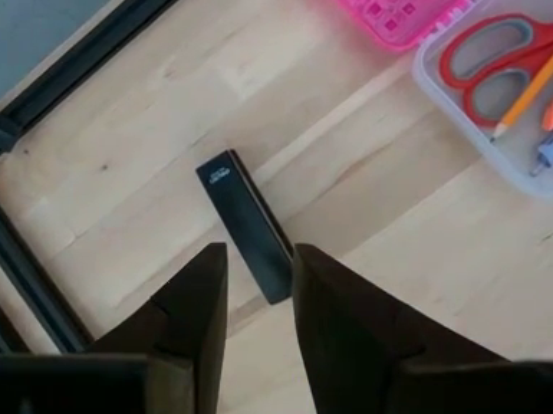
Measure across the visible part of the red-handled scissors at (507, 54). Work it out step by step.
Real size ≈ 5.6 cm
Opposite edges: (472, 26), (532, 75)
Size in pixels = √((532 − 472)² + (75 − 26)²) = 77 px
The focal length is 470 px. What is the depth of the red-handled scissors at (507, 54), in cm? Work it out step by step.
Depth = focal length × real size / size in pixels = 470 × 5.6 / 77 = 34.2 cm
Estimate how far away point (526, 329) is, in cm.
34.1
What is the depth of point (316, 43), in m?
0.364
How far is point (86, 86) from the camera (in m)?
0.396
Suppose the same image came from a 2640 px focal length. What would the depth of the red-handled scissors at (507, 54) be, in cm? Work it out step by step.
Depth = focal length × real size / size in pixels = 2640 × 5.6 / 77 = 192.0 cm
